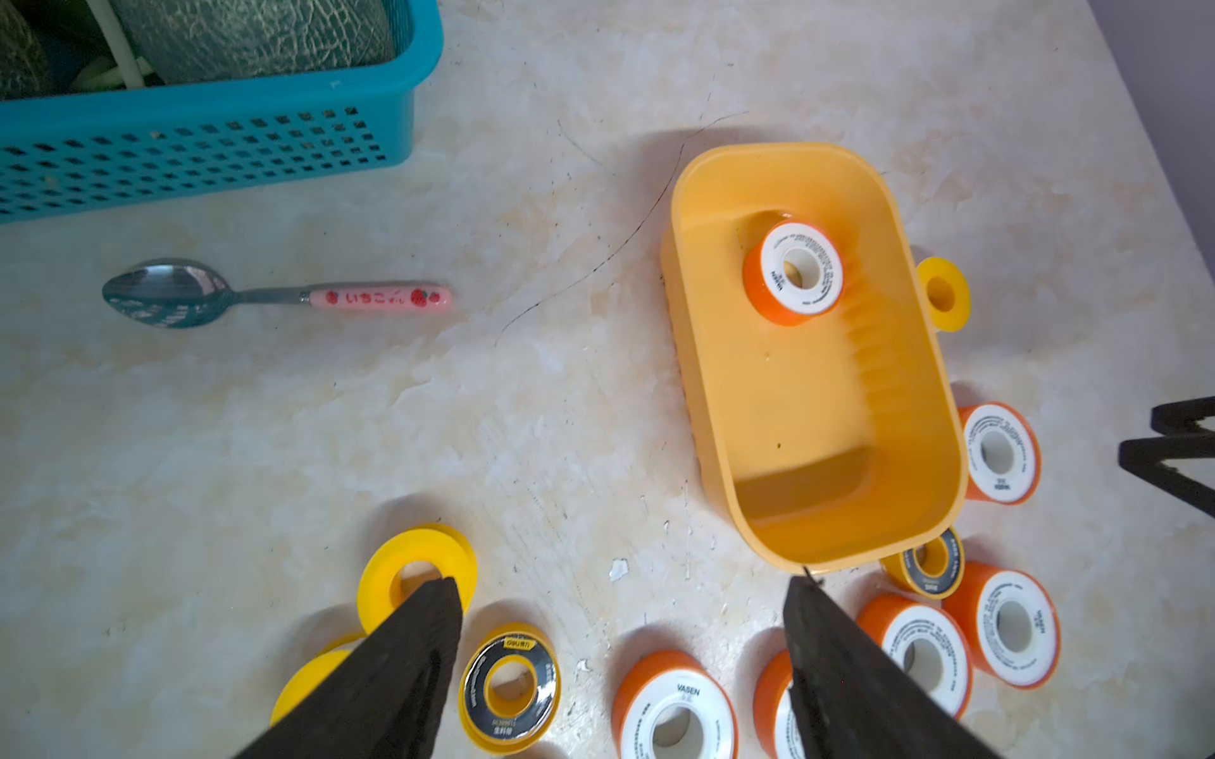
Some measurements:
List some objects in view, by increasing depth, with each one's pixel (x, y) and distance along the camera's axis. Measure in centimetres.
teal plastic basket: [107, 121], 16.7 cm
green netted melon: [185, 41], 18.2 cm
yellow tape roll: [381, 590], 22.1 cm
yellow tape roll: [498, 725], 22.8 cm
spoon with pink handle: [165, 293], 23.2 cm
orange tape roll: [668, 705], 24.0 cm
orange tape roll: [776, 728], 24.8 cm
orange tape roll: [928, 644], 27.7 cm
yellow tape roll: [934, 569], 29.6 cm
orange tape roll: [1009, 623], 29.8 cm
yellow plastic container: [833, 441], 31.1 cm
orange tape roll: [795, 276], 32.3 cm
orange tape roll: [1004, 458], 32.3 cm
yellow tape roll: [947, 290], 33.8 cm

